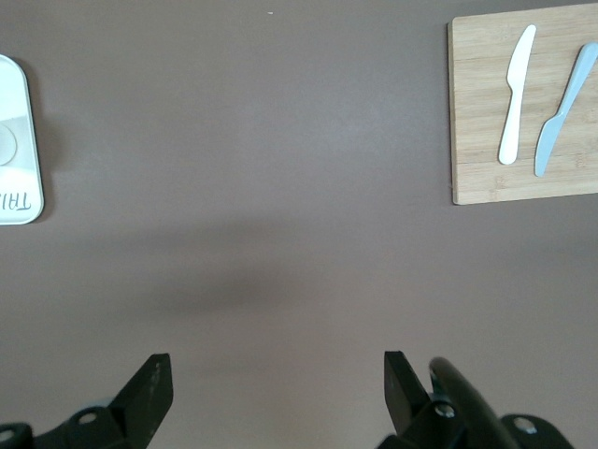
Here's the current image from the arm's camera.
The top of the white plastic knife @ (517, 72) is 1.8 centimeters above the tabletop.
